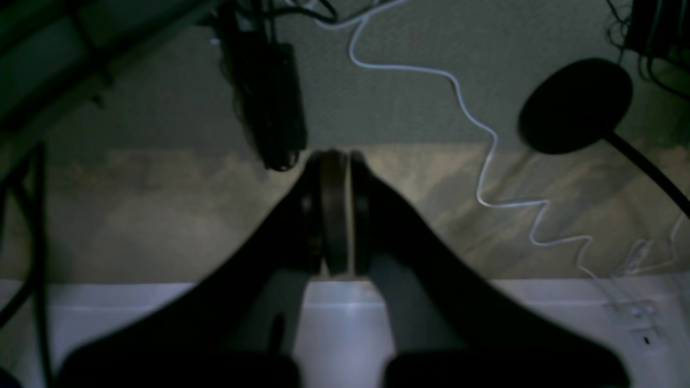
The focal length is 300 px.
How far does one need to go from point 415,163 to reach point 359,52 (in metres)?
0.29

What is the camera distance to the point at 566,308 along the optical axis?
1.01 metres

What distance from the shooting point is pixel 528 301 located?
1.03m

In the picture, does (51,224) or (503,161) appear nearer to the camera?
(503,161)

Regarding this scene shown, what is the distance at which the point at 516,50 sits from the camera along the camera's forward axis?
1.831 feet

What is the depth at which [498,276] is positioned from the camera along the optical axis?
1.06 metres

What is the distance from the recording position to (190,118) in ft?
2.12

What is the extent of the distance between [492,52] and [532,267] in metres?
0.80

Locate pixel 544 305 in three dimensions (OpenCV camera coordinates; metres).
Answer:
(0.693, 0.387, 1.022)

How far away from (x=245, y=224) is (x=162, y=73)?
17.62 inches

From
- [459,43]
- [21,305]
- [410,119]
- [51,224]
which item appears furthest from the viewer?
[21,305]

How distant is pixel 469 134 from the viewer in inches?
26.58

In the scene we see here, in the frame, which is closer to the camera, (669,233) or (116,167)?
(116,167)

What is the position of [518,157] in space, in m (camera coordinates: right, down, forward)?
(0.422, -0.092, 0.720)

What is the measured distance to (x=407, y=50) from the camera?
553 millimetres

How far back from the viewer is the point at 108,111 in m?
0.63

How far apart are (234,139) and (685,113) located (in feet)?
3.41
